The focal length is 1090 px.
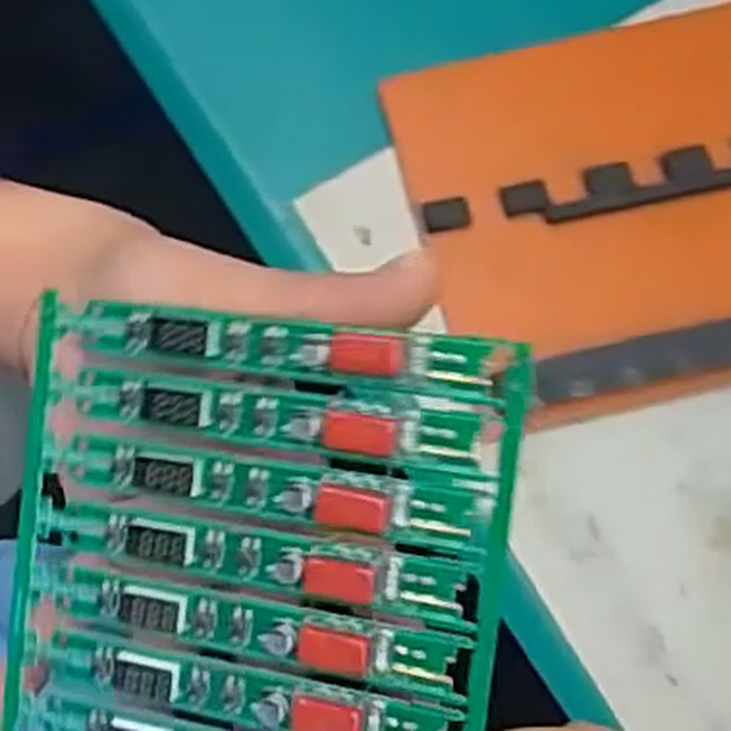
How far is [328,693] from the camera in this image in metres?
0.255

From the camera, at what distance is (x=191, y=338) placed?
25.8 cm

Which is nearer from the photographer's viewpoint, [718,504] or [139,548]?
[139,548]

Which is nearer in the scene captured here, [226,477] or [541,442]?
[226,477]

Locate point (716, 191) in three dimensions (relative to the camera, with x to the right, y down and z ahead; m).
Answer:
(0.115, -0.057, 0.378)

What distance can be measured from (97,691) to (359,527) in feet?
0.267

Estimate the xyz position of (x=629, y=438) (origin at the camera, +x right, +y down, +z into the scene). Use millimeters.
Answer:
(83, 24, 356)

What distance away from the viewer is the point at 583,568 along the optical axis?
34.5cm

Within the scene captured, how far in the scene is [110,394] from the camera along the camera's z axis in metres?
0.266

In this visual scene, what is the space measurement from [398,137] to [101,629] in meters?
0.197

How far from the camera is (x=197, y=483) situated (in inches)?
10.23

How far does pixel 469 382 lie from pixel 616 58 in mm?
190

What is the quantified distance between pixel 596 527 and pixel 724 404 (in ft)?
0.192

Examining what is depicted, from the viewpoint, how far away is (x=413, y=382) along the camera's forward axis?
248 mm

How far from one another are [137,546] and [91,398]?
39 millimetres

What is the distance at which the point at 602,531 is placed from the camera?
348 mm

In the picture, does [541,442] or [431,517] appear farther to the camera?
[541,442]

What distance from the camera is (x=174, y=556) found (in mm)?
260

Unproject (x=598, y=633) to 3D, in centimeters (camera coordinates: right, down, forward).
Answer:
(7.0, 8.2, 34.0)

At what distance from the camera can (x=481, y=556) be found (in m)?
0.247

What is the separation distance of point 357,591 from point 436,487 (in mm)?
30
